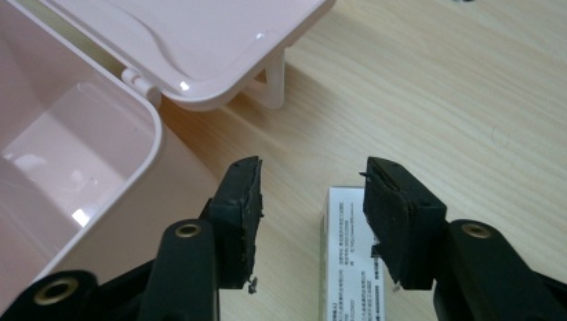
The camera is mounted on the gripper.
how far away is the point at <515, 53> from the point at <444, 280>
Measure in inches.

about 12.8 in

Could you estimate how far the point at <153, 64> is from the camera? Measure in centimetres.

about 18.5 cm

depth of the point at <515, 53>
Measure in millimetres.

about 292 mm

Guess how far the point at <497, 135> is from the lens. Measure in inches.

about 10.5 in

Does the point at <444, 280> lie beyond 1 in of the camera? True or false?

true

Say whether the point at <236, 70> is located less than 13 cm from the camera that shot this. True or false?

false

